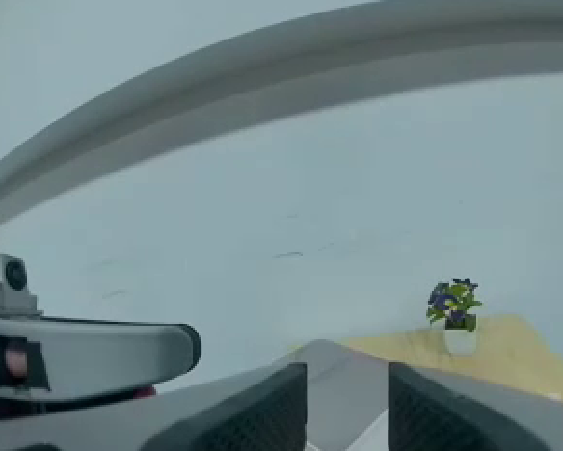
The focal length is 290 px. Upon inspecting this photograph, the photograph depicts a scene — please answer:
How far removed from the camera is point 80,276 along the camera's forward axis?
0.950 meters

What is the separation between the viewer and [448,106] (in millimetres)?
593

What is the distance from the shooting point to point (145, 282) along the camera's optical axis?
0.868 meters

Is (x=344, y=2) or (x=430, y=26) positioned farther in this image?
(x=430, y=26)

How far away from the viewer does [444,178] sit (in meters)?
0.614

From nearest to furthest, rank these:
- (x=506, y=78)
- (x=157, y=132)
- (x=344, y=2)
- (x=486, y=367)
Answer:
(x=486, y=367)
(x=344, y=2)
(x=506, y=78)
(x=157, y=132)

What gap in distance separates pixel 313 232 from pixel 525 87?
2.194 ft

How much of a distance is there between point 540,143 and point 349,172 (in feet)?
1.658

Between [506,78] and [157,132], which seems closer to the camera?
[506,78]

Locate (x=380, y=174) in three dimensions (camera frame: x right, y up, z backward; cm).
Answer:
(23.3, 12.3, -65.6)

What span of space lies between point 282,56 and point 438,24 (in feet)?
1.302

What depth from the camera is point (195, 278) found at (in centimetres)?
81.8

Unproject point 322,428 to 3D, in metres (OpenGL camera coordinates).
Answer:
(0.042, -0.263, -0.329)

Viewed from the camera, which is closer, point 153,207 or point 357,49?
point 357,49

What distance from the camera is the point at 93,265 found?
3.030ft

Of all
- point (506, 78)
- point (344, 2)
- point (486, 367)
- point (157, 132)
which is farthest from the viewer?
point (157, 132)

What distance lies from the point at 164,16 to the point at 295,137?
0.429 meters

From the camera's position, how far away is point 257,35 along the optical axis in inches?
22.16

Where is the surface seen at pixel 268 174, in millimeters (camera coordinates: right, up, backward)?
(-33, 127, -729)

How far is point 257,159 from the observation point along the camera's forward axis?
28.85 inches

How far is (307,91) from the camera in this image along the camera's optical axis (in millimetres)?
682

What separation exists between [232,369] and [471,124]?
3.061 feet

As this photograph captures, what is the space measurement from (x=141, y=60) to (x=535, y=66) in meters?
0.974
